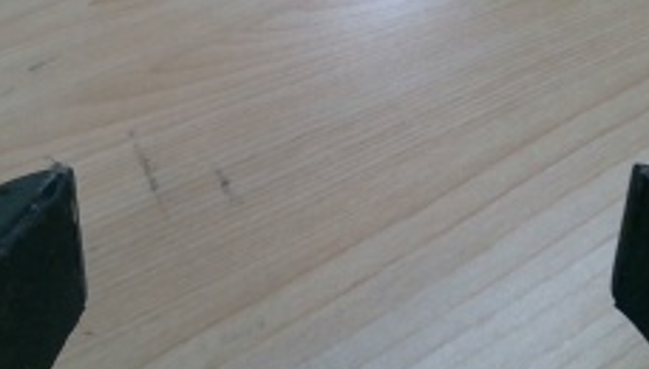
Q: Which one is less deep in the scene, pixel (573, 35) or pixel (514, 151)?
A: Pixel (514, 151).
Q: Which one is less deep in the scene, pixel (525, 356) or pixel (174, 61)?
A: Pixel (525, 356).
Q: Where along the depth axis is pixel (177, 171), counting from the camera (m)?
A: Roughly 0.204 m.
